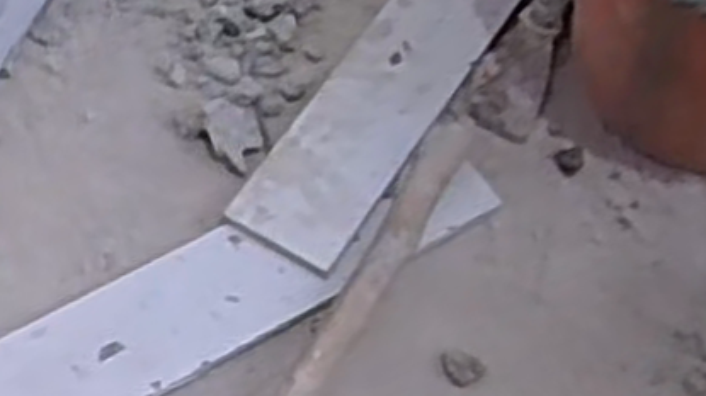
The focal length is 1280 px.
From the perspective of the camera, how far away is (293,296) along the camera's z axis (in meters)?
0.79

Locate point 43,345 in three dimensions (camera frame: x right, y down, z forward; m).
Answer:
(-0.186, 0.089, 0.759)

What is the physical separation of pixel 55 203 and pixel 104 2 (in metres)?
0.17

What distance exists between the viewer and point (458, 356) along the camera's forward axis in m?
0.79

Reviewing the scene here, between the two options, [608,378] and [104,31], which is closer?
[608,378]

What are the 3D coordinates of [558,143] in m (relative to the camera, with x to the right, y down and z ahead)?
(0.137, -0.036, 0.871)

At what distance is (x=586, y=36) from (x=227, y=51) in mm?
245

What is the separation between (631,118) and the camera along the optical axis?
0.87 m

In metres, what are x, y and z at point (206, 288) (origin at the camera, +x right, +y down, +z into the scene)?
(-0.091, 0.056, 0.790)

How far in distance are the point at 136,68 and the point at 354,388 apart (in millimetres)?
278

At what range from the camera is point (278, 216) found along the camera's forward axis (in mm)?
822

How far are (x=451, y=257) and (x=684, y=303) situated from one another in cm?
15.0

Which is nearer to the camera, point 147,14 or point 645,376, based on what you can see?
point 645,376

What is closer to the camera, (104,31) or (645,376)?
(645,376)

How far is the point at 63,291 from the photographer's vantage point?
78.4 cm

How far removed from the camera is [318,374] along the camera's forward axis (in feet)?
2.46

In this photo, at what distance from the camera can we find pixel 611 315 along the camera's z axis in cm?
82.4

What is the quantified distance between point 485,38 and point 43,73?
1.016ft

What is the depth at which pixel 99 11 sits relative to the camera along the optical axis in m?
0.90

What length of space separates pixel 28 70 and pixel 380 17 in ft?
0.82

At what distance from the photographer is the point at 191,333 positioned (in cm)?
77.6
